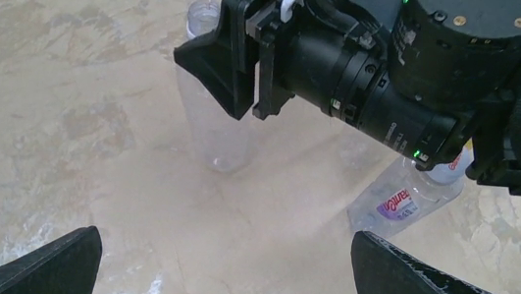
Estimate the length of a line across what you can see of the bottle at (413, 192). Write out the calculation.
True size ≈ 5.5 cm
Endpoints: (394, 161), (427, 215)
Size in pixels = √((427 − 394)² + (215 − 161)²) = 63 px
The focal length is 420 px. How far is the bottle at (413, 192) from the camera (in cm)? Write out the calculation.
Distance = focal length × true size ÷ size in pixels = 420 × 5.5 ÷ 63 = 36.7 cm
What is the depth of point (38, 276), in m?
0.102
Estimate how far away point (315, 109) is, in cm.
54.3
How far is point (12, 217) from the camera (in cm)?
46.0
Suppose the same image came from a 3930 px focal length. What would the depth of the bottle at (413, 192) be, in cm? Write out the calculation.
Distance = focal length × true size ÷ size in pixels = 3930 × 5.5 ÷ 63 = 343.1 cm
